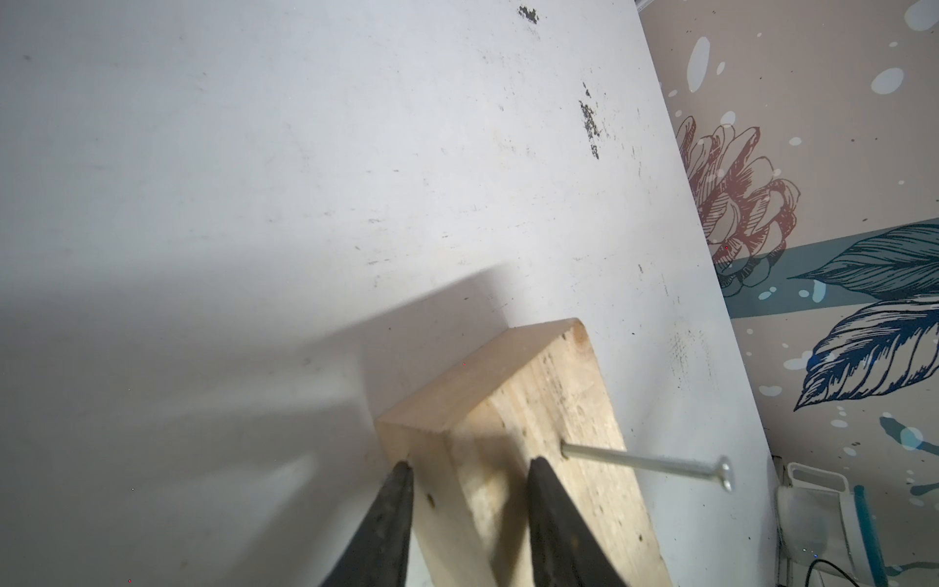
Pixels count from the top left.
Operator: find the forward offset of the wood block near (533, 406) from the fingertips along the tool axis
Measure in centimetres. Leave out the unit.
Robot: 1.4
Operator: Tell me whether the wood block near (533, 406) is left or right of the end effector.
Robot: right
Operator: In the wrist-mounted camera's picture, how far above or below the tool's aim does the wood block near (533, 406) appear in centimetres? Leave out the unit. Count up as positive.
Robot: 1.0
